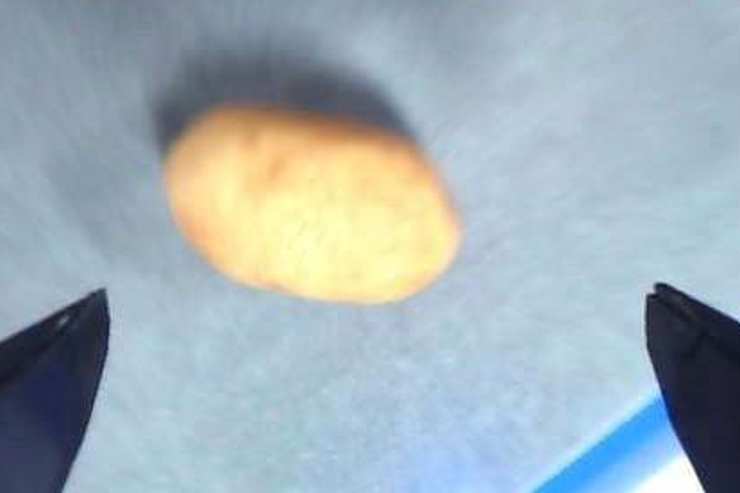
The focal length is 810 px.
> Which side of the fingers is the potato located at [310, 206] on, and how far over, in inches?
left by 0.8 in
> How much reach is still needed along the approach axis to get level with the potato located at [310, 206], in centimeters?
9.5 cm
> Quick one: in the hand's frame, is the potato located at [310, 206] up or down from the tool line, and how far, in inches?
down by 0.9 in
